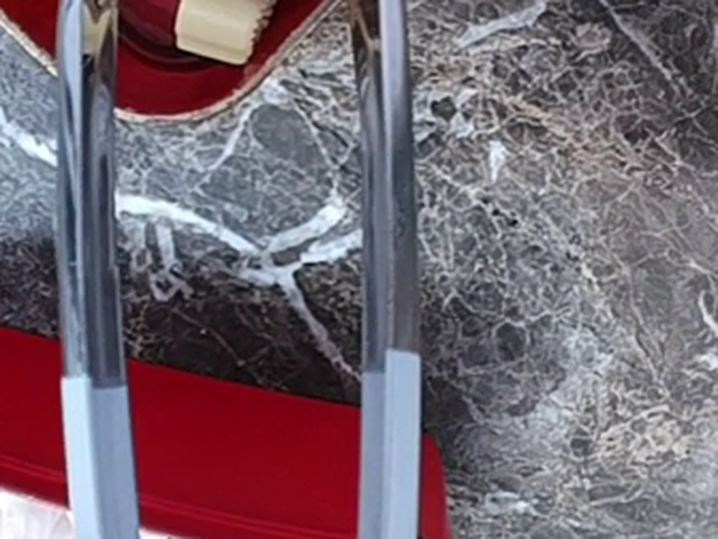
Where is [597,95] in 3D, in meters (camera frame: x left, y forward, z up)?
(-0.057, 0.164, 0.040)

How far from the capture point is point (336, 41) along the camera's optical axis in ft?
0.525

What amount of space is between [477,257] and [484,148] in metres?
0.027

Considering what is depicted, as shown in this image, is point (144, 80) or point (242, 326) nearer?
point (144, 80)

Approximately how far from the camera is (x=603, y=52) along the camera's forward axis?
0.160m

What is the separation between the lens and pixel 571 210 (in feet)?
0.572

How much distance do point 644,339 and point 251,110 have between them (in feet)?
0.387

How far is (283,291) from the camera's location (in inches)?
7.17

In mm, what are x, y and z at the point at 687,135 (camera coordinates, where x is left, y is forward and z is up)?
(-82, 167, 31)

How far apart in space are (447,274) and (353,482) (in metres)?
0.055

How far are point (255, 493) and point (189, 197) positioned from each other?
7.2 centimetres

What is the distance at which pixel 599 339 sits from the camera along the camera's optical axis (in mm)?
187

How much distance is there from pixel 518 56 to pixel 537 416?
0.095 metres

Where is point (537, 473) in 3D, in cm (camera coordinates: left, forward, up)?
(-5.2, 20.2, -5.9)

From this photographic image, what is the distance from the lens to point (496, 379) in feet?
0.626

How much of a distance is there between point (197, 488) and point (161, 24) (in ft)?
0.342

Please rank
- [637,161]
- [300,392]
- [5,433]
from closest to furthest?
1. [5,433]
2. [637,161]
3. [300,392]

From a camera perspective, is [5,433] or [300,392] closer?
[5,433]

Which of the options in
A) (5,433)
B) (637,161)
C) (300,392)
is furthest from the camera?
(300,392)

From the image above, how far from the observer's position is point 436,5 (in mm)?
157

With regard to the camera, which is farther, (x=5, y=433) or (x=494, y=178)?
(x=494, y=178)

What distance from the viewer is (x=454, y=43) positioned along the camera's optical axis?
16.0cm

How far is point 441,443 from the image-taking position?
198 mm
